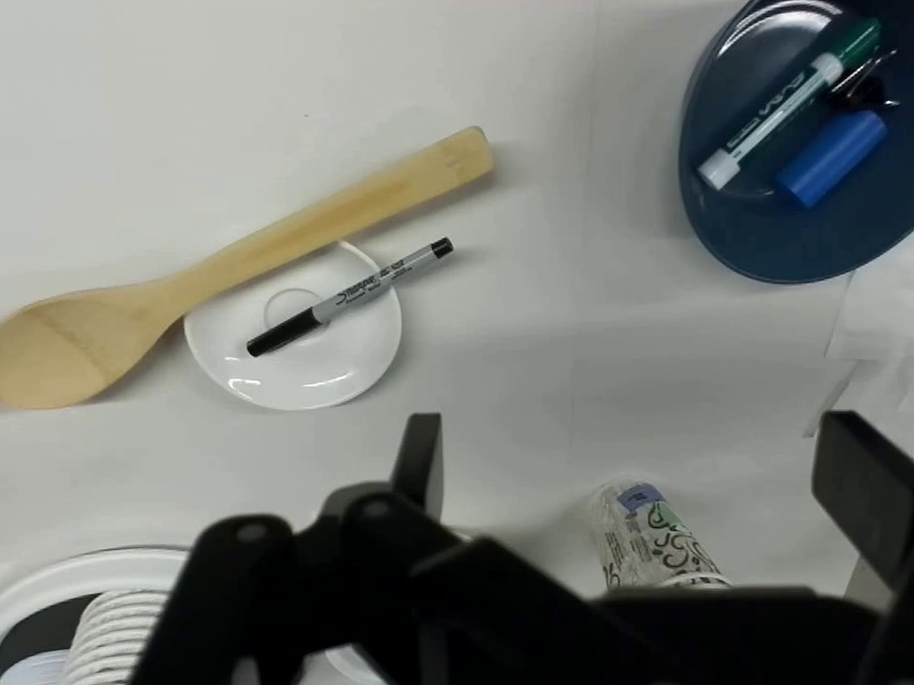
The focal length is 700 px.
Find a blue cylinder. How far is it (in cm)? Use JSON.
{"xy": [832, 157], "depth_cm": 40.5}
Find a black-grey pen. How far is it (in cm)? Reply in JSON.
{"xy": [355, 296], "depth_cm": 39.4}
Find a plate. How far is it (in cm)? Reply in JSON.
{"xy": [355, 356], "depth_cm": 43.6}
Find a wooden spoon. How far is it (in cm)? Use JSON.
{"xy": [77, 333], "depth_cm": 37.7}
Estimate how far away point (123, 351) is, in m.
0.386
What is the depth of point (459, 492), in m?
0.525
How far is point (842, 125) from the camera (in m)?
0.404
